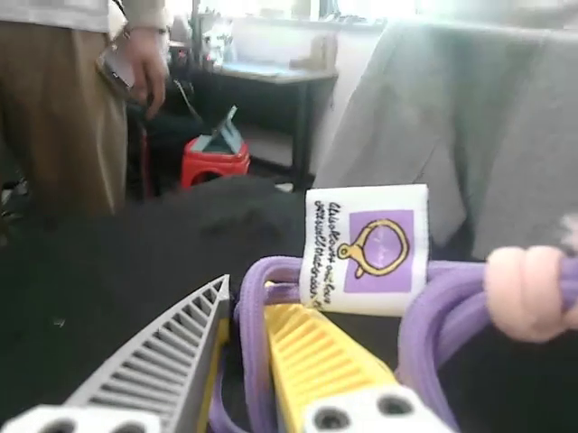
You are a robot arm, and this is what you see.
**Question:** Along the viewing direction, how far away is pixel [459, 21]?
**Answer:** ~0.524 m

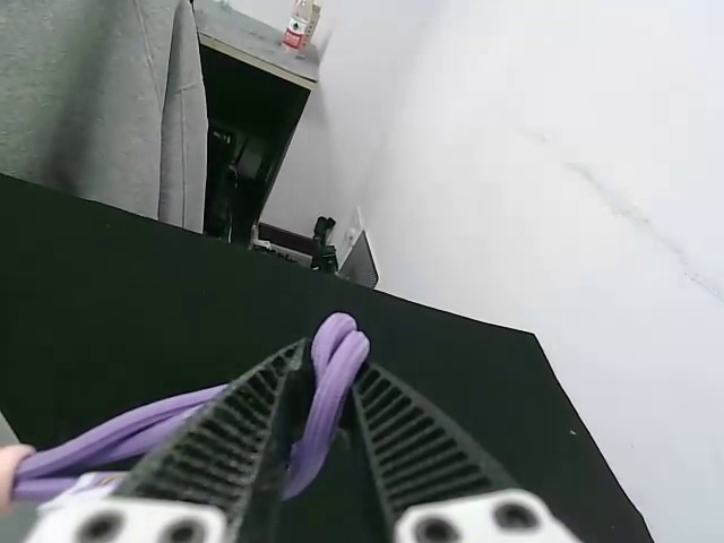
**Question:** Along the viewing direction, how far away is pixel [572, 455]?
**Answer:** ~0.562 m

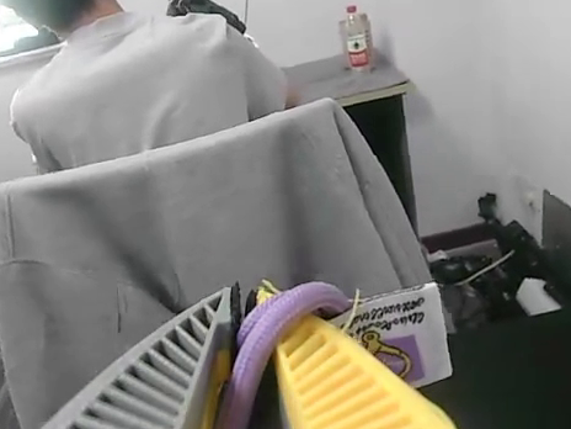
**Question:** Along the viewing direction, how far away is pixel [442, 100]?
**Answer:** ~1.942 m

